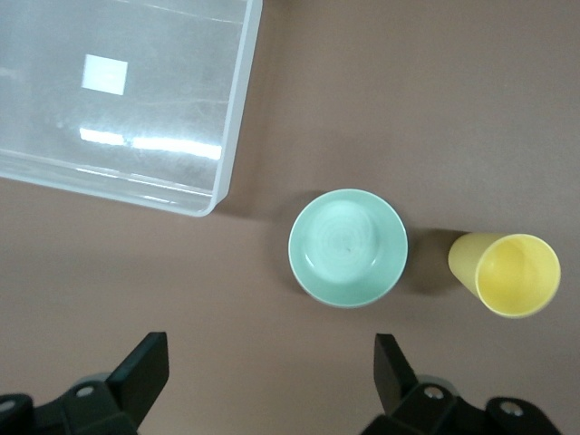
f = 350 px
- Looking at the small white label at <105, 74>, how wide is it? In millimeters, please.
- 46 millimeters
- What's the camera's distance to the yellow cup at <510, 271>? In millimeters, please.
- 370 millimeters
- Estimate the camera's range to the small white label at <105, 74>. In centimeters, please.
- 37.6 centimeters
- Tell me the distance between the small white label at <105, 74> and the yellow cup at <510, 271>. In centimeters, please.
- 48.3 centimeters
